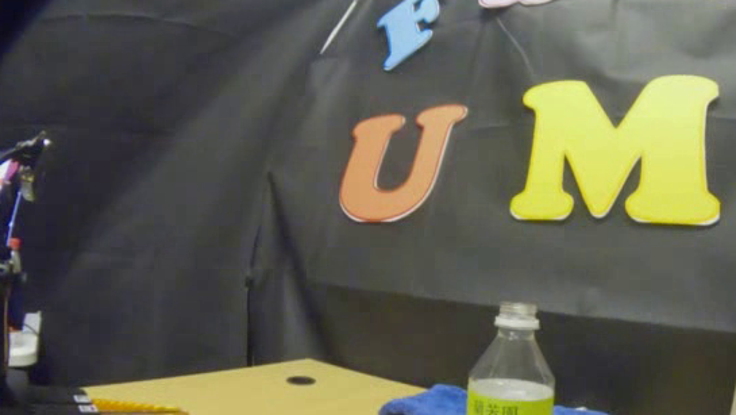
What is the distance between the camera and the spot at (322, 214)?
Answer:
1119 mm
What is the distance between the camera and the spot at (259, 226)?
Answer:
1284 mm
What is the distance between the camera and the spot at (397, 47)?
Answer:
1238 mm
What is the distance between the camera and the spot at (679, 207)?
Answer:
517 mm
